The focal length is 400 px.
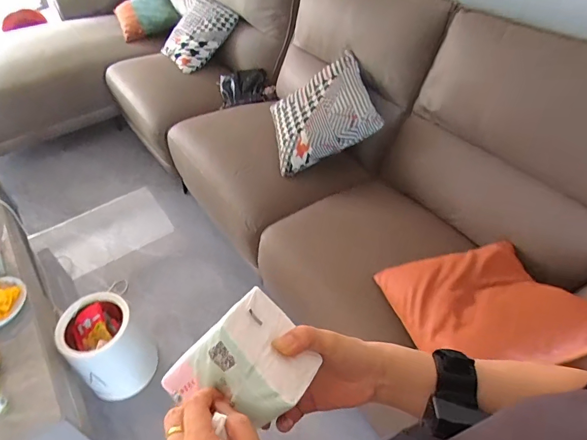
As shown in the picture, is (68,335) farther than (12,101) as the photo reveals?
No

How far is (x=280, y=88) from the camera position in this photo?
1.821 metres

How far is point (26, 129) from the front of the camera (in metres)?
1.935

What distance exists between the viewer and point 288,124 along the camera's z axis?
138.6cm

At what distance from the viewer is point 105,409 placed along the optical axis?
1.431 meters

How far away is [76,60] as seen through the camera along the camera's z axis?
6.296 feet

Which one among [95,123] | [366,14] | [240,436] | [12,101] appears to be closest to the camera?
[240,436]

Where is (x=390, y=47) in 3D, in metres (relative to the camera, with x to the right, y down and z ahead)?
(0.297, -0.533, 1.264)

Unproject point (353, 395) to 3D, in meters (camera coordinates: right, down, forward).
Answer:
(0.058, 0.170, 0.394)

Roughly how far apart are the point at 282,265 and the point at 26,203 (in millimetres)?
1508

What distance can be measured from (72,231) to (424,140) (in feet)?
5.163

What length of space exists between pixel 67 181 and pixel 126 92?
63.9cm

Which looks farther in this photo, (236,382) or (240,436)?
(236,382)

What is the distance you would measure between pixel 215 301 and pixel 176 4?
4.766ft

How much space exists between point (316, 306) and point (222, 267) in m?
0.658

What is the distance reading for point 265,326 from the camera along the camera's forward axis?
358 millimetres

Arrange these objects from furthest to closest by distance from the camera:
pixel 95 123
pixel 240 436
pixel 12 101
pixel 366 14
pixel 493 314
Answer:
1. pixel 95 123
2. pixel 12 101
3. pixel 366 14
4. pixel 493 314
5. pixel 240 436

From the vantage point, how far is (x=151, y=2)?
1.955m

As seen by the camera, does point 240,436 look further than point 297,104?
No

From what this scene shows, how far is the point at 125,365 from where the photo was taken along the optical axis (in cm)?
136.4

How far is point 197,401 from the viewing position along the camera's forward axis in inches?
12.48

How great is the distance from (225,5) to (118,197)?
1.056m

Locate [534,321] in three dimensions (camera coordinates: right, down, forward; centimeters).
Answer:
(51.3, 21.7, 88.4)
